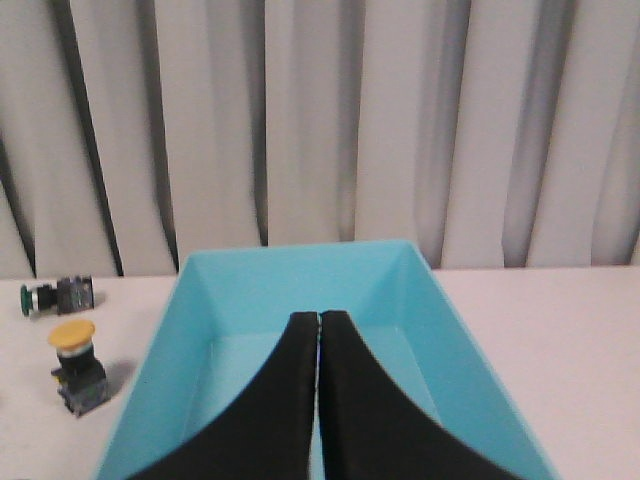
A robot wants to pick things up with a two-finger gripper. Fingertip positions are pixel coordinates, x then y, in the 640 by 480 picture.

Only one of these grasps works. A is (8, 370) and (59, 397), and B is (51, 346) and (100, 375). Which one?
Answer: B

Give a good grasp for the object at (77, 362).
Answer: [[47, 369], [106, 349]]

